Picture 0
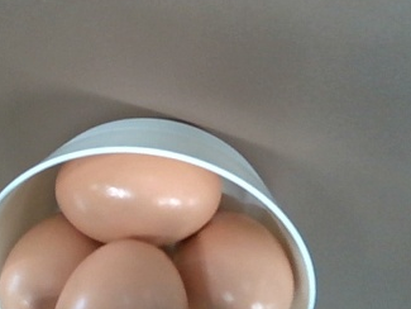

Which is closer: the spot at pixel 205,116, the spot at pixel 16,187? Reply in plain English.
The spot at pixel 16,187, by the look of it.

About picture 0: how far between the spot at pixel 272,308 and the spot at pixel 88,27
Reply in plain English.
11.7 centimeters or so.

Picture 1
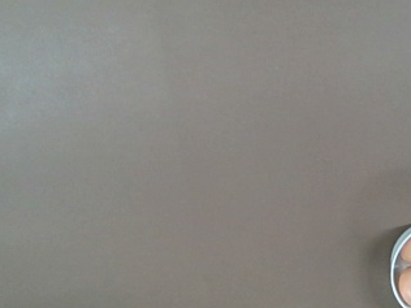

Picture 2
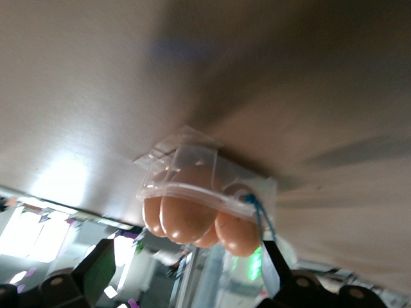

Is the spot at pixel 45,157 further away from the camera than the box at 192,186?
Yes

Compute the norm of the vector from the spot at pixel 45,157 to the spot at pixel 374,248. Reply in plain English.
About 47.8 centimeters, straight-line.

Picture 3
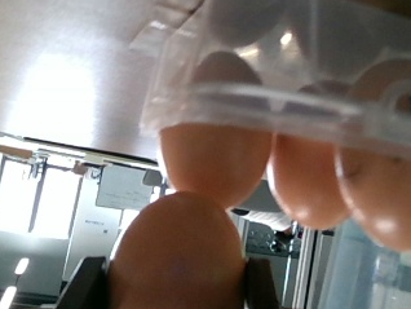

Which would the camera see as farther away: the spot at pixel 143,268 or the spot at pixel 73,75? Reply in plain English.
That would be the spot at pixel 73,75.

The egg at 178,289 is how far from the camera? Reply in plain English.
Depth: 13.5 centimeters.

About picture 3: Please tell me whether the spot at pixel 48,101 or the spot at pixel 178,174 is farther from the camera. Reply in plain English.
The farther one is the spot at pixel 48,101.

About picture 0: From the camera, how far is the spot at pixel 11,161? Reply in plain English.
Depth: 20.0 centimeters.

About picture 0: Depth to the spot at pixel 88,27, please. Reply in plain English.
Estimated at 17.2 centimeters.

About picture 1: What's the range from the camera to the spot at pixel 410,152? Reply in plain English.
The spot at pixel 410,152 sits about 55.6 centimeters away.

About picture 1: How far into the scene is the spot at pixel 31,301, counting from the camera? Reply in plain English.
Close to 63.0 centimeters.

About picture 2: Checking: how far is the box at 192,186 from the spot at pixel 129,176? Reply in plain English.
It's about 18.3 centimeters.

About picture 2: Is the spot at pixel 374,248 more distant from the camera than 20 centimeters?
Yes

